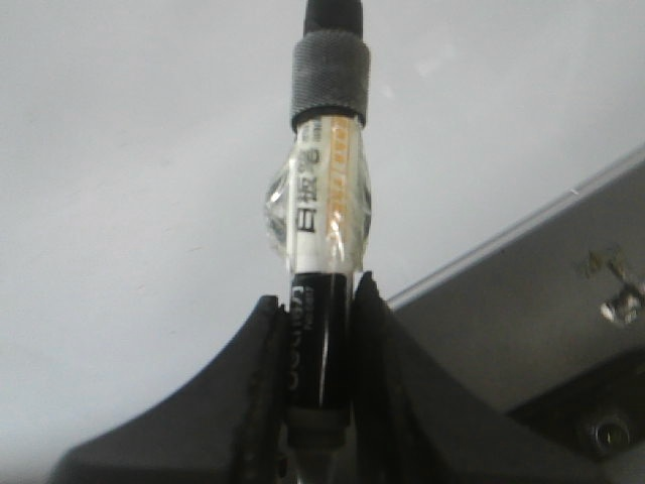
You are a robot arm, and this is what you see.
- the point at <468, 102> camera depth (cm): 32
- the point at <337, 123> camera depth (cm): 12
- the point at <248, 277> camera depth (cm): 36
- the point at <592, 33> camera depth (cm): 31
